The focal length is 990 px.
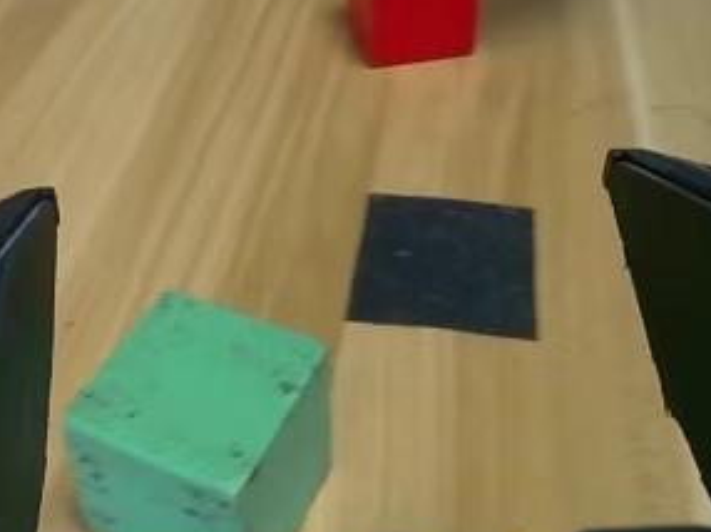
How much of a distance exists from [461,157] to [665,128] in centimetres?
6.8

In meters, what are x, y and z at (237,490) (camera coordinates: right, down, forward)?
(-0.021, 0.040, 0.178)

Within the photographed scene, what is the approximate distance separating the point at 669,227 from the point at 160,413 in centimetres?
10.9

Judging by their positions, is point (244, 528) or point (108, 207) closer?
point (244, 528)

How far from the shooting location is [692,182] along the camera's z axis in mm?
109

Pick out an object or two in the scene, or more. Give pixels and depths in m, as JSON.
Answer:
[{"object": "green block", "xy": [195, 426], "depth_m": 0.186}]

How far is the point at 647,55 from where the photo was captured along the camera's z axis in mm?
364

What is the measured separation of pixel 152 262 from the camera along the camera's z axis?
27.9cm

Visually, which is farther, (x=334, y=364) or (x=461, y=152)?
(x=461, y=152)

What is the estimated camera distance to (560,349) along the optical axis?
0.848ft

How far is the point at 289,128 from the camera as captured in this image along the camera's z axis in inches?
13.01

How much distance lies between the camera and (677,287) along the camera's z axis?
11.2cm

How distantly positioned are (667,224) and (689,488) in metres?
0.13

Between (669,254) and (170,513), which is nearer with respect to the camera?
(669,254)

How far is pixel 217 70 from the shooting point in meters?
0.36

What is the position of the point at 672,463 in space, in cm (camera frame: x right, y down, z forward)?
(6.9, 4.3, 23.3)

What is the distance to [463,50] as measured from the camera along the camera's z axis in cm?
36.4

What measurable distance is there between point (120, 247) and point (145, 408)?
0.10m
